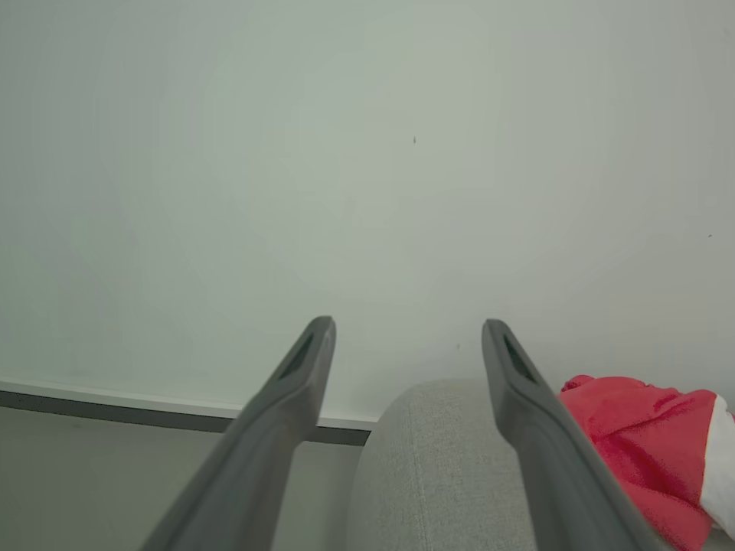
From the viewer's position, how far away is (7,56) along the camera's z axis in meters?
0.559

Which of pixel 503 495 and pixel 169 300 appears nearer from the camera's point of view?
pixel 503 495

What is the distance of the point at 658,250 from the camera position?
60.4 cm

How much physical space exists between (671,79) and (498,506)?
2.109ft

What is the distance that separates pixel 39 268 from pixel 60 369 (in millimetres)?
194

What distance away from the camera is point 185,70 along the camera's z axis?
0.558 m

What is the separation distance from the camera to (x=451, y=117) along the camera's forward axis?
55.9cm

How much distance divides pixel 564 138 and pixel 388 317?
1.328 feet

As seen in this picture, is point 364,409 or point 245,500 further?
point 364,409

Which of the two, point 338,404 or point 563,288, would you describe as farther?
point 338,404

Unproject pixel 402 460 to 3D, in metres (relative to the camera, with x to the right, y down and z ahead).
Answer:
(0.032, 0.175, 0.342)

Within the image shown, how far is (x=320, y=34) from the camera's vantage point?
535 millimetres

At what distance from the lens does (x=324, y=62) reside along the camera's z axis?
1.793 ft

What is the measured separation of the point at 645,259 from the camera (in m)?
0.610

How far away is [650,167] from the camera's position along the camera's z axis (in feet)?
1.843

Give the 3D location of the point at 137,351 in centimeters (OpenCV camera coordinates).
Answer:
(-40.9, 13.7, 70.7)

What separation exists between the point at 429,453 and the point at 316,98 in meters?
0.490

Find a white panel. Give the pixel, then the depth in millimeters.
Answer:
[733,477], 210 millimeters
